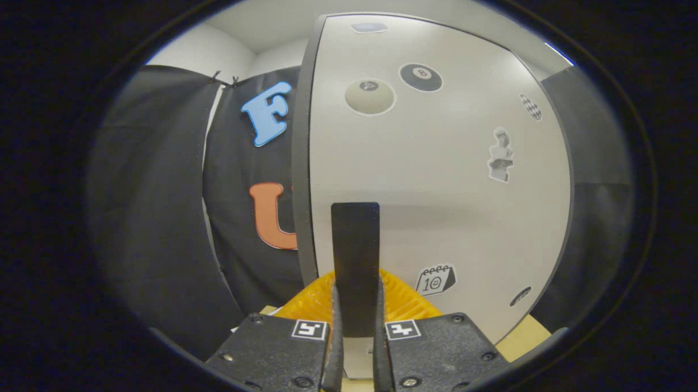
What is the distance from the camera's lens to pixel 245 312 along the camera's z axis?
76.4 centimetres

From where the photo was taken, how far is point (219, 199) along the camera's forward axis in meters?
0.769

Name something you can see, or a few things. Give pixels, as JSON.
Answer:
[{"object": "black upright handle", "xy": [355, 243]}, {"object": "shoe cabinet door", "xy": [442, 181]}]

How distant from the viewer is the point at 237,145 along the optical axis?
75.5 centimetres

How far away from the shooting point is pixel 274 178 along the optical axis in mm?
727

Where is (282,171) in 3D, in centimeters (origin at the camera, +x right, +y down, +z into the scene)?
(-27.4, -11.5, 72.1)

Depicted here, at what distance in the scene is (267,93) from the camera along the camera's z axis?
0.709 metres

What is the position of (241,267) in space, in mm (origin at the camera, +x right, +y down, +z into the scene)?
(-570, 427, 774)

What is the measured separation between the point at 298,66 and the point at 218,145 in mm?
629

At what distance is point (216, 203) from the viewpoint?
0.771 m

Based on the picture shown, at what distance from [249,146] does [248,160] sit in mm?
79

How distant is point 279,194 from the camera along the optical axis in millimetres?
726

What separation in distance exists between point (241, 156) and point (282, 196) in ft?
1.074

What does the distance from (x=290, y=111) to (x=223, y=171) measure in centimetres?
47.4

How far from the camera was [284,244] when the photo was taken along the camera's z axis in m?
0.728
